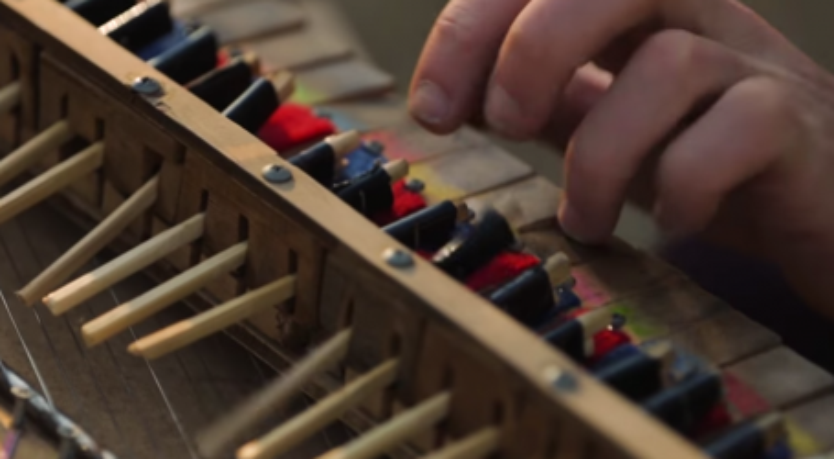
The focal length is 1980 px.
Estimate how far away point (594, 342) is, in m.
0.688
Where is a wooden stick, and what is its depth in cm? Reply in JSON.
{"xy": [213, 320], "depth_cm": 67.2}
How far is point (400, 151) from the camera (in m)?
0.815
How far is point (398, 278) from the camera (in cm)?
64.9
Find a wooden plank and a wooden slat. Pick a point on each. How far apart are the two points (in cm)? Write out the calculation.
Wooden plank: pixel (666, 309), depth ≈ 72.6 cm
Wooden slat: pixel (468, 173), depth ≈ 79.9 cm
Offset in the image plane ≈ 8.8 cm
Depth offset = 79.9 - 72.6 = 7.3 cm
Straight-line distance = sqrt(offset in the image plane^2 + depth offset^2) = sqrt(8.8^2 + 7.3^2) = 11.4 cm
